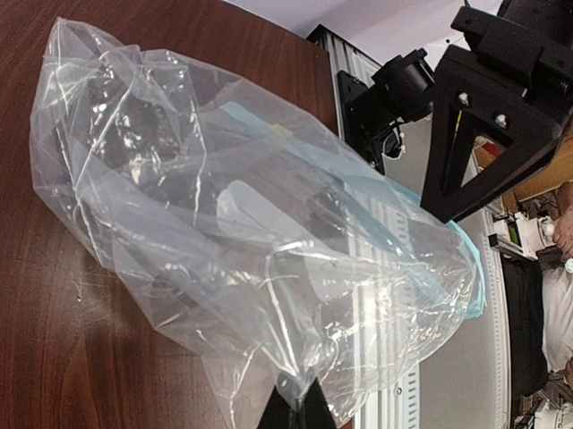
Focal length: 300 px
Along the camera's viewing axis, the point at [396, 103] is 360 millimetres out.
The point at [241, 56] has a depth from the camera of 357 millimetres.
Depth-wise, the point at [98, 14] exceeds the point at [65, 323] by 79 millimetres.
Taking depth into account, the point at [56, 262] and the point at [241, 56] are 328 millimetres apart.
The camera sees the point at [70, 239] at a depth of 192 millimetres.
